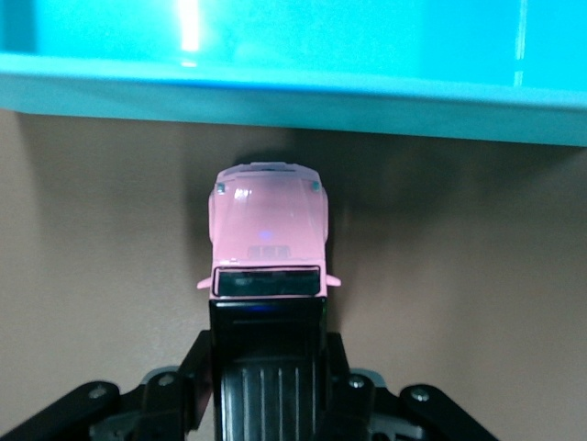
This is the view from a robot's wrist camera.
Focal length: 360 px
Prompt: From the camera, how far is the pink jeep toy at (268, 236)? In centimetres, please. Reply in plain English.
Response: Approximately 14.2 centimeters.

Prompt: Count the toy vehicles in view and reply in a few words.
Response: One toy vehicle

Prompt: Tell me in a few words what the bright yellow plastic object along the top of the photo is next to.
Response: It's blue, not yellow; it's next to a toy vehicle.

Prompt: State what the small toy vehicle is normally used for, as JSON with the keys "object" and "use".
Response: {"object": "toy vehicle", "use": "children's play"}

